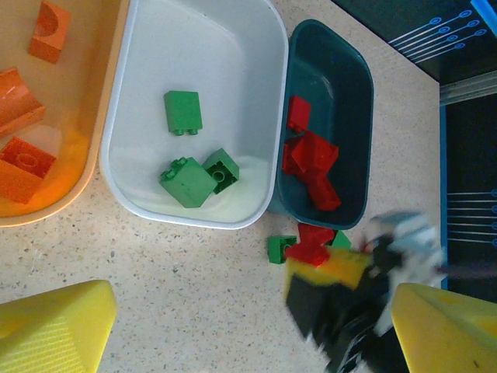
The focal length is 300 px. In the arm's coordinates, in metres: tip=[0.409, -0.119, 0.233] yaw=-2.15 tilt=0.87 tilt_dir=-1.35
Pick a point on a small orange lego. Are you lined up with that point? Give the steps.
Small orange lego: at (25, 165)
Spot straight below the gripper: (97, 245)
Offset right in the picture ≈ -0.056 m
Offset up in the picture ≈ 0.062 m
Picture right, in the arm's axes = (cos(yaw), sin(yaw)) = (cos(-2.15), sin(-2.15)) = (-0.547, -0.837)
Picture up, in the arm's axes = (-sin(yaw), cos(yaw)) = (0.837, -0.547)
Move = offset right × picture right + offset up × picture up = -0.056 × (-0.547, -0.837) + 0.062 × (0.837, -0.547) = (0.083, 0.013) m
Goal = tip + move = (0.409, -0.119) + (0.083, 0.013) = (0.492, -0.106) m
Length of the move = √(0.083² + 0.013²) = 0.084 m
Lined up (within 0.02 m)? 0.084 ≥ 0.02, so no
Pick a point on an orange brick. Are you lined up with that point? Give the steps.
Orange brick: at (52, 22)
Spot straight below the gripper: (97, 245)
Offset right in the picture ≈ -0.047 m
Offset up in the picture ≈ 0.172 m
Picture right, in the arm's axes = (cos(yaw), sin(yaw)) = (cos(-2.15), sin(-2.15)) = (-0.547, -0.837)
Picture up, in the arm's axes = (-sin(yaw), cos(yaw)) = (0.837, -0.547)
Move = offset right × picture right + offset up × picture up = -0.047 × (-0.547, -0.837) + 0.172 × (0.837, -0.547) = (0.170, -0.055) m
Goal = tip + move = (0.409, -0.119) + (0.170, -0.055) = (0.579, -0.174) m
Length of the move = √(0.170² + (-0.055)²) = 0.179 m
Lined up (within 0.02 m)? 0.179 ≥ 0.02, so no
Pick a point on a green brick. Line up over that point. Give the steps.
Green brick: at (187, 182)
Spot straight below the gripper: (97, 245)
Offset right in the picture ≈ 0.068 m
Offset up in the picture ≈ 0.058 m
Picture right, in the arm's axes = (cos(yaw), sin(yaw)) = (cos(-2.15), sin(-2.15)) = (-0.547, -0.837)
Picture up, in the arm's axes = (-sin(yaw), cos(yaw)) = (0.837, -0.547)
Move = offset right × picture right + offset up × picture up = 0.068 × (-0.547, -0.837) + 0.058 × (0.837, -0.547) = (0.011, -0.089) m
Goal = tip + move = (0.409, -0.119) + (0.011, -0.089) = (0.420, -0.208) m
Length of the move = √(0.011² + (-0.089)²) = 0.090 m
Already lined up (within 0.02 m)? 0.090 ≥ 0.02, so no
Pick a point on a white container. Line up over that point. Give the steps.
White container: at (221, 50)
Spot straight below the gripper: (97, 245)
Offset right in the picture ≈ 0.118 m
Offset up in the picture ≈ 0.217 m
Picture right, in the arm's axes = (cos(yaw), sin(yaw)) = (cos(-2.15), sin(-2.15)) = (-0.547, -0.837)
Picture up, in the arm's axes = (-sin(yaw), cos(yaw)) = (0.837, -0.547)
Move = offset right × picture right + offset up × picture up = 0.118 × (-0.547, -0.837) + 0.217 × (0.837, -0.547) = (0.117, -0.217) m
Goal = tip + move = (0.409, -0.119) + (0.117, -0.217) = (0.526, -0.336) m
Length of the move = √(0.117² + (-0.217)²) = 0.247 m
Already lined up (within 0.02 m)? 0.247 ≥ 0.02, so no
